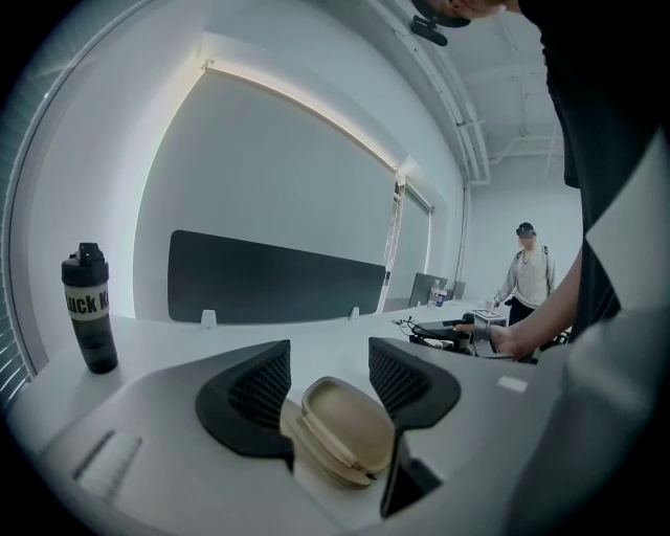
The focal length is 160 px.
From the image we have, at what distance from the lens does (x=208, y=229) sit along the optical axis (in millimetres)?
453

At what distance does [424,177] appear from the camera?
1.129 meters

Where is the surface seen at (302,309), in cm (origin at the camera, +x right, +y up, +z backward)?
(-11.0, -14.4, -51.6)

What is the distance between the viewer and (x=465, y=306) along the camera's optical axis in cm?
150.2

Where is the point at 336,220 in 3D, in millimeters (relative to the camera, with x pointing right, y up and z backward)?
(10, 238, -784)

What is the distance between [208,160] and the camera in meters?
0.406

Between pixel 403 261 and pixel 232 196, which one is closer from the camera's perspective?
pixel 232 196

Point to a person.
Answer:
[528,277]

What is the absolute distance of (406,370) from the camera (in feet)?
0.203

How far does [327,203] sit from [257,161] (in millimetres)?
363

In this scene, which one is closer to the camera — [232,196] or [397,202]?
[232,196]

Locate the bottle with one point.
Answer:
(90,309)

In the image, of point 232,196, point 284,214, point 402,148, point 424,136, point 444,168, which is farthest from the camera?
point 444,168

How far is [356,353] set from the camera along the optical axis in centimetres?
40.9

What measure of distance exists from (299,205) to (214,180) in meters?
0.352

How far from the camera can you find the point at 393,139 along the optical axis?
0.804 m

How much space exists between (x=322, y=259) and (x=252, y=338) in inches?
12.65

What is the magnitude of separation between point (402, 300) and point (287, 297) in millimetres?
1217

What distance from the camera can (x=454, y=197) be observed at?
1864 millimetres

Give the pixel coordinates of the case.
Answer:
(344, 429)
